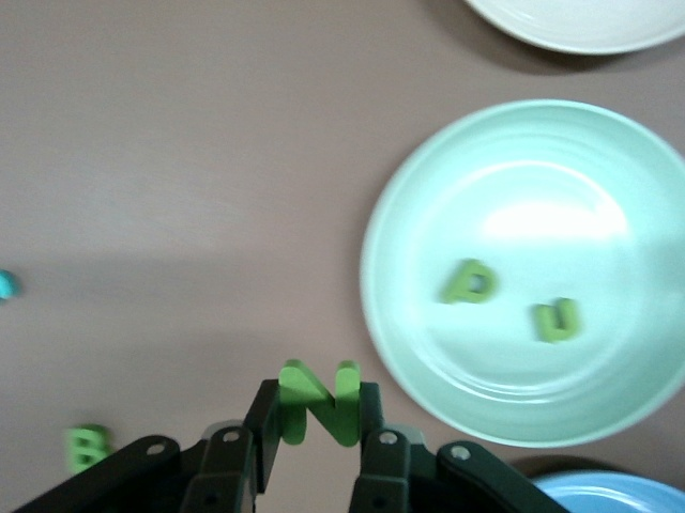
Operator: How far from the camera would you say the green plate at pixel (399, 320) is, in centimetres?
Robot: Approximately 25.1cm
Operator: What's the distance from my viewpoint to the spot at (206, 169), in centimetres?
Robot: Approximately 26.5cm
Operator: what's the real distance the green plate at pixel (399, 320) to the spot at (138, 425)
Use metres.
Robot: Approximately 0.190m
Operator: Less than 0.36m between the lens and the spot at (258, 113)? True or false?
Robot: True
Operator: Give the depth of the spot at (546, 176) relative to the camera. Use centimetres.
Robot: Approximately 24.7cm
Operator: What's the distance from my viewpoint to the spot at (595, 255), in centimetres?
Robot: Approximately 25.0cm
